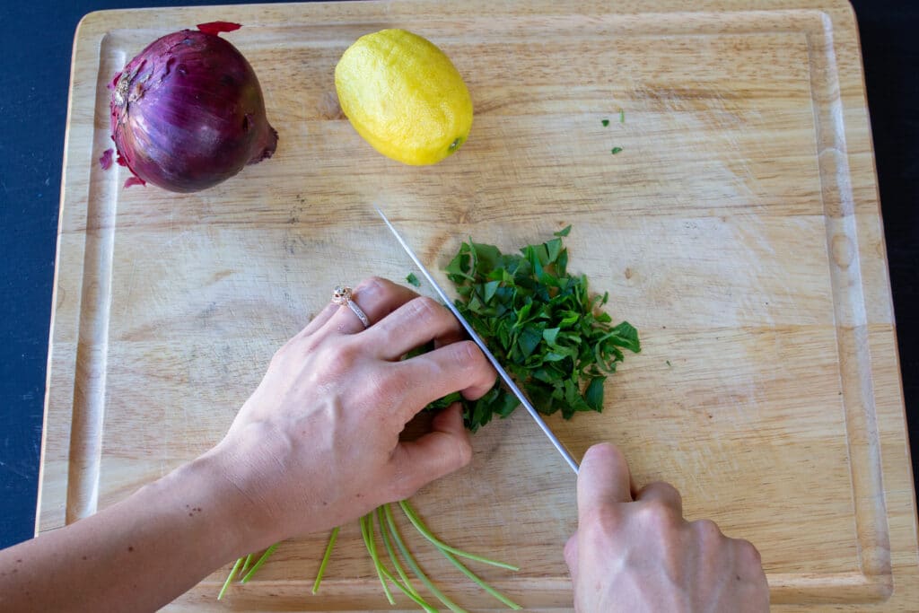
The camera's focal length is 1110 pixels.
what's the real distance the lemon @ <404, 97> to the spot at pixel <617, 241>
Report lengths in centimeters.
14.4 centimetres

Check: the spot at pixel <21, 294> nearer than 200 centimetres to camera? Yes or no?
yes

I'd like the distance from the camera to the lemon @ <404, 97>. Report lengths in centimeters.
56.8 centimetres

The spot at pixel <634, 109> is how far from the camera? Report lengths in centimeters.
63.2 centimetres

